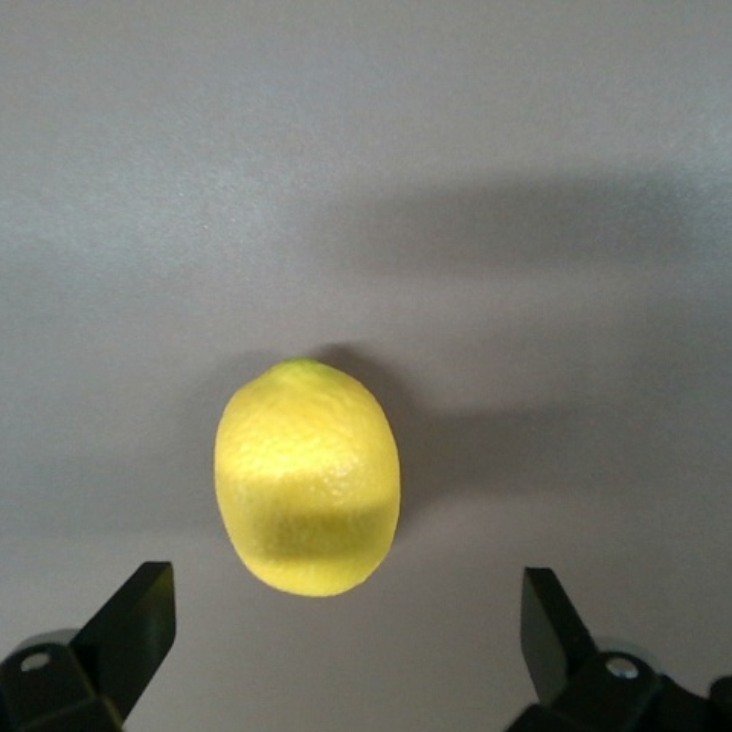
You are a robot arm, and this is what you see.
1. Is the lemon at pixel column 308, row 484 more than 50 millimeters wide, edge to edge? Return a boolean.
true
